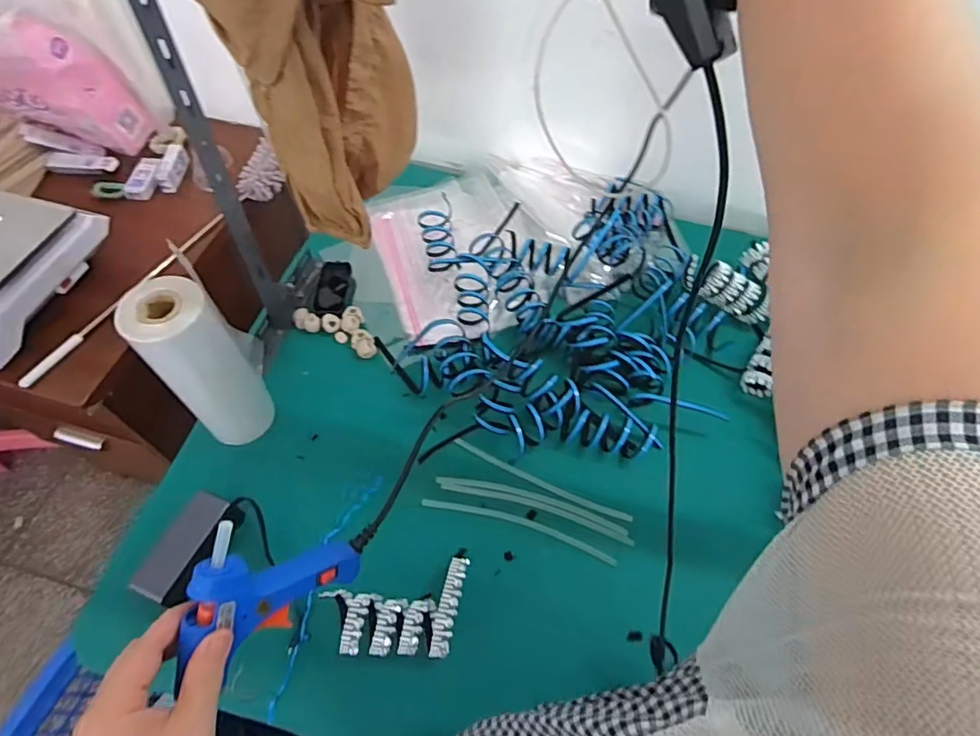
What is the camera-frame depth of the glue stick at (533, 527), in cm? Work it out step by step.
Edges: (421, 499), (615, 559)
True size across the line of sight ≈ 26.5 cm
Size in the image = √((615 − 421)² + (559 − 499)²) = 203 px
Focal length ≈ 540 px
Depth = focal length × true size ÷ size in the image = 540 × 26.5 ÷ 203 = 70.5 cm
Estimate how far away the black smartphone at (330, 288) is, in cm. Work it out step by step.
Edges: (341, 261), (329, 313)
True size across the line of sight ≈ 9.0 cm
Size in the image = √((341 − 329)² + (313 − 261)²) = 53 px
Depth = focal length × true size ÷ size in the image = 540 × 9.0 ÷ 53 = 91.7 cm
